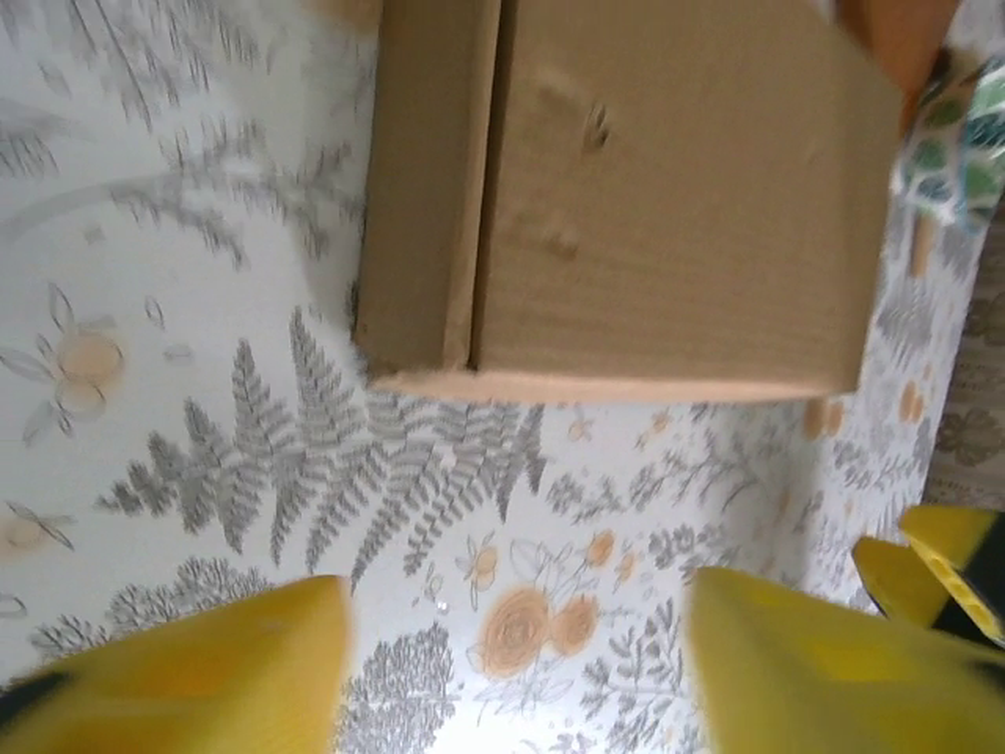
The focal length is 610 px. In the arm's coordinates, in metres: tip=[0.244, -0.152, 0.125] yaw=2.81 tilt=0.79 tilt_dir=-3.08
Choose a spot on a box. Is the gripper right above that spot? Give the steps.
Box: pixel (625, 195)
Spot straight below the gripper: (249, 451)
Error right in the picture ≈ 0.094 m
Error up in the picture ≈ 0.071 m
Picture right, in the arm's axes = (cos(yaw), sin(yaw)) = (cos(2.81), sin(2.81)) = (-0.946, 0.326)
Picture up, in the arm's axes = (-sin(yaw), cos(yaw)) = (-0.326, -0.946)
Move = error right * picture right + error up * picture up = 0.094 * (-0.946, 0.326) + 0.071 * (-0.326, -0.946) = (-0.112, -0.037) m
Goal = tip + move = (0.244, -0.152) + (-0.112, -0.037) = (0.132, -0.189) m
Distance to move = sqrt((-0.112)^2 + (-0.037)^2) = 0.118 m
Lined up (within 0.02 m)? 0.118 >= 0.02, so no
